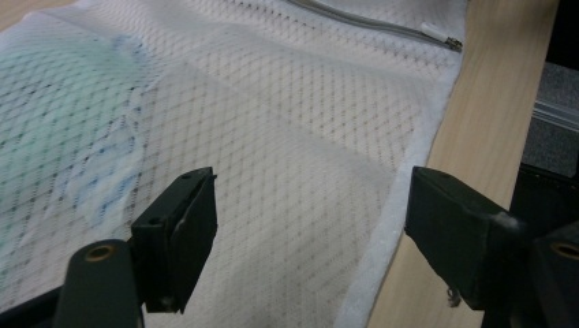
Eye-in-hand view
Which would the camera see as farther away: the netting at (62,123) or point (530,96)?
point (530,96)

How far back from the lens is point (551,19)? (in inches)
9.1 in

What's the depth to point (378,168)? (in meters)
0.155 m

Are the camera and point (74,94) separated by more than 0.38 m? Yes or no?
no

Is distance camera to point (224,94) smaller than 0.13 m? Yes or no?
no

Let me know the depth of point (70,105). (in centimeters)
15.6 cm

